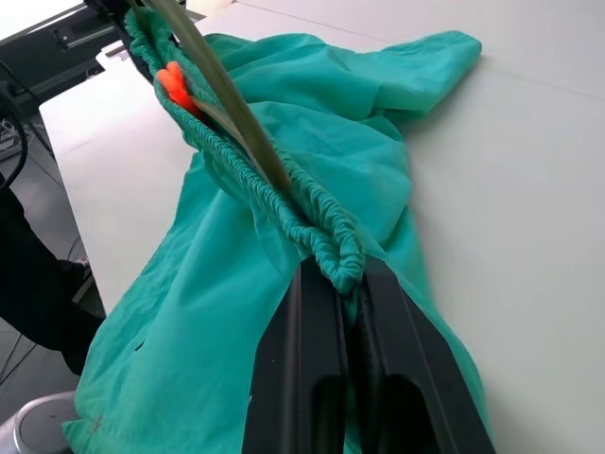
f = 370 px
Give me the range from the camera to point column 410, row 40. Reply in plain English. The depth of point column 410, row 40 is 41.6 cm.
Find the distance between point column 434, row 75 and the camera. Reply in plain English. Looking through the camera, point column 434, row 75 is about 31.3 cm away.
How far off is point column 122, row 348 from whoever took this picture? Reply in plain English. Point column 122, row 348 appears at a camera distance of 22.9 cm.
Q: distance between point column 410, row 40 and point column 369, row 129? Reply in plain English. The distance of point column 410, row 40 from point column 369, row 129 is about 21.9 cm.
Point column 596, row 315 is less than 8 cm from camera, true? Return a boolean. false
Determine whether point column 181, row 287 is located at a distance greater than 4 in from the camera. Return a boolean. true
